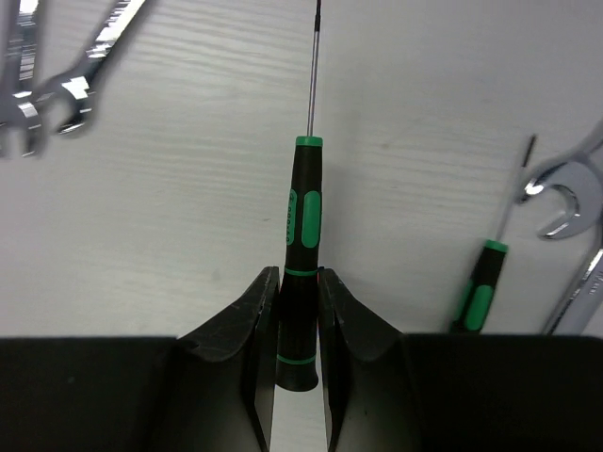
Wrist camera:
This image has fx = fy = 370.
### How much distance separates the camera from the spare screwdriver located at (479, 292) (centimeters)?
approximately 15.9 cm

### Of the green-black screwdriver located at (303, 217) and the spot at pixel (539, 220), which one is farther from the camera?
the spot at pixel (539, 220)

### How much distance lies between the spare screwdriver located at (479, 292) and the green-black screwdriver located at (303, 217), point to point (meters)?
approximately 0.086 m

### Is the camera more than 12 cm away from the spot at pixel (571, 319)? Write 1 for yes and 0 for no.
1

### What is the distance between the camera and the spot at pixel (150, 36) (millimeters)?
approximately 160 mm

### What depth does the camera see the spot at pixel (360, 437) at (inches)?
approximately 2.2 in

